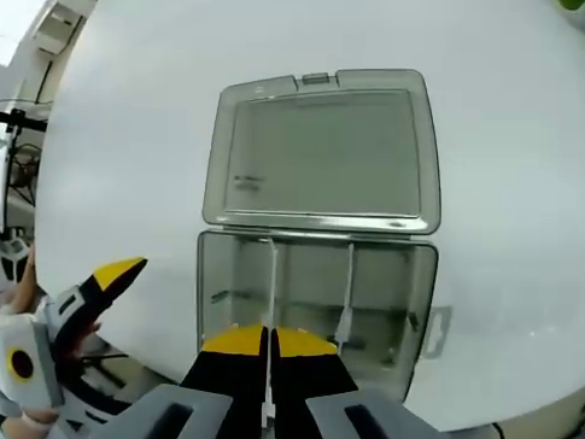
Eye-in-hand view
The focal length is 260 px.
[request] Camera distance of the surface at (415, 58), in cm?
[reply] ~17.2 centimeters.
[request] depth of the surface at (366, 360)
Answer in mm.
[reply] ~180 millimeters.
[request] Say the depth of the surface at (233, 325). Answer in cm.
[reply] ~21.5 centimeters.
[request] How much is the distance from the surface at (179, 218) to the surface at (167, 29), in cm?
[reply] ~28.9 centimeters.
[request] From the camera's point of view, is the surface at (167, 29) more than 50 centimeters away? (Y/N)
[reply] N.
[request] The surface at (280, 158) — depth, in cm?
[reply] ~18.0 centimeters.
